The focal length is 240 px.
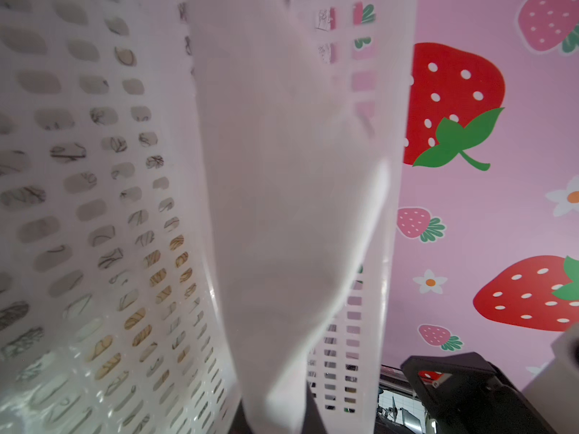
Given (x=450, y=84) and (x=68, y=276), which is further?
(x=450, y=84)

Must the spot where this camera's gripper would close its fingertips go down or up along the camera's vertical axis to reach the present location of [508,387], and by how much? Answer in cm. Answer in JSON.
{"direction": "down", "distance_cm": 8.0}

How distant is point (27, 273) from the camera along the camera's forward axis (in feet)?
0.243

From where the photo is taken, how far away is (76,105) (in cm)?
8.4

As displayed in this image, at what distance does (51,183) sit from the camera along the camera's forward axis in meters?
0.079

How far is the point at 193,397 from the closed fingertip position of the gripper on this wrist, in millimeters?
96

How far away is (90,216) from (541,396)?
322mm

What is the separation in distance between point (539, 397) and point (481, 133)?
35.1cm

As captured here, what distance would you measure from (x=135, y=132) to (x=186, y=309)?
0.304 feet

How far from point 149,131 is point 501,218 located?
55.1 centimetres

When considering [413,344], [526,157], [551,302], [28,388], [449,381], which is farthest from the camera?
[413,344]

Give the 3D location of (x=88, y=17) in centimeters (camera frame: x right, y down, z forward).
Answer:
(-7.2, -6.7, 8.7)

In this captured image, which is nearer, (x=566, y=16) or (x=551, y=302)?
(x=566, y=16)

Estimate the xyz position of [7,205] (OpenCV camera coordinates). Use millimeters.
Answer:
(-85, -3, 69)

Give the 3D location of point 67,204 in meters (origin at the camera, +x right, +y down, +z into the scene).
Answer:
(-0.079, -0.004, 0.083)

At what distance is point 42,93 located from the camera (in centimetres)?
7.6

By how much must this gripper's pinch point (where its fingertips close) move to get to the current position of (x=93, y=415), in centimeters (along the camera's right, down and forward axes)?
(-7.6, 2.2, 0.2)

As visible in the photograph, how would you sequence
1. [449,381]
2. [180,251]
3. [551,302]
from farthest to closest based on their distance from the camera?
[551,302] > [449,381] > [180,251]

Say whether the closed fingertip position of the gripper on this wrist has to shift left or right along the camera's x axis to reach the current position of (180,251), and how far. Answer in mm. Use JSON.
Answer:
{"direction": "left", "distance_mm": 56}

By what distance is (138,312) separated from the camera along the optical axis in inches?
4.36

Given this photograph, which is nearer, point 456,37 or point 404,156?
point 456,37

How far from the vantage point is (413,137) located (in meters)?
0.447

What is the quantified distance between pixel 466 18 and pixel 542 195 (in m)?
0.281

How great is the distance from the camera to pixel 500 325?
1.715ft

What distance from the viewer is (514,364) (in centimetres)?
54.5

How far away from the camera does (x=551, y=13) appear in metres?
0.339

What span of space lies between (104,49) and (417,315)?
68.4 cm
